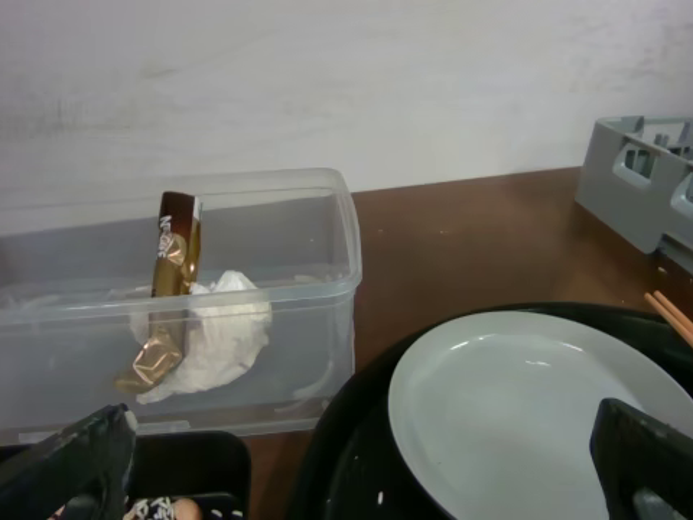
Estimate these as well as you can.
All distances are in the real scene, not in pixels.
Query: Between pixel (416, 460) and pixel (315, 330), what's the distance? Reply in plain English.
Result: In the real scene, pixel (416, 460) and pixel (315, 330) are separated by 0.091 meters, point to point.
Query: Between pixel (305, 304) and pixel (480, 139), what's the distance? Reply in plain English.
Result: In the real scene, pixel (305, 304) and pixel (480, 139) are separated by 0.485 meters, point to point.
Query: Between pixel (690, 239) and pixel (409, 77), what's the distance? Reply in plain English.
Result: In the real scene, pixel (690, 239) and pixel (409, 77) are separated by 0.361 meters, point to point.
Query: Quick one: depth of pixel (409, 77)? Reply in plain English.
Result: Pixel (409, 77) lies at roughly 0.586 meters from the camera.
